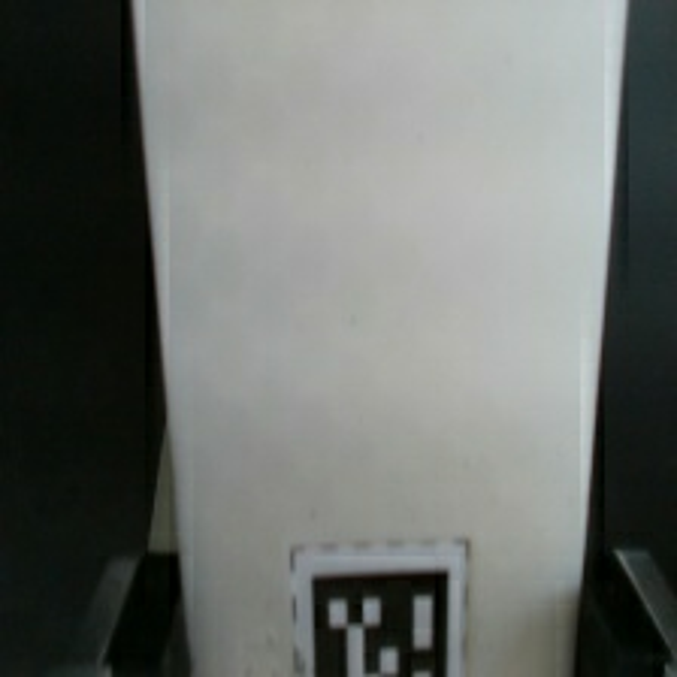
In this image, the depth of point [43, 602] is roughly 9.1 inches.
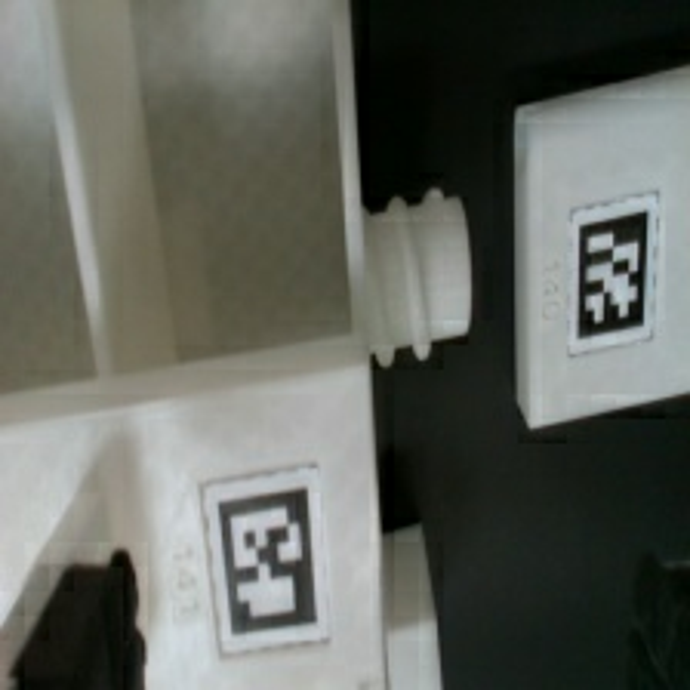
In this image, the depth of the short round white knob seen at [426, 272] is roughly 4.6 inches.
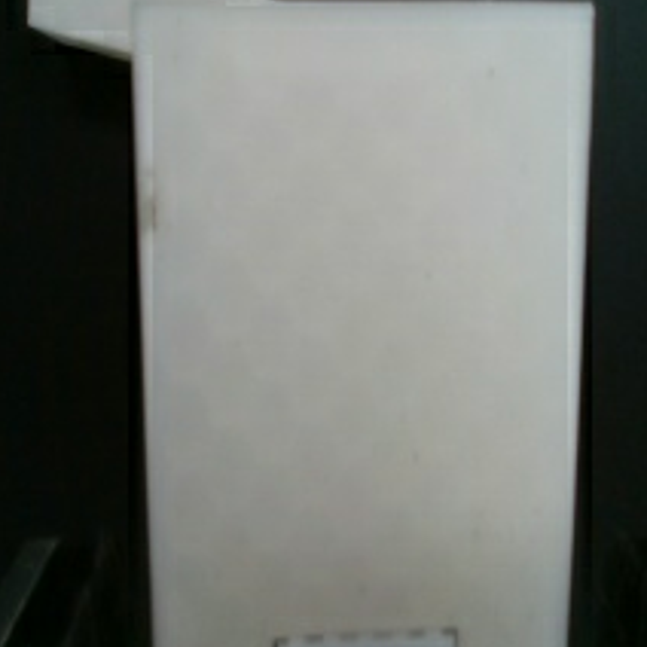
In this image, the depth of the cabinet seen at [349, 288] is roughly 2.4 inches.
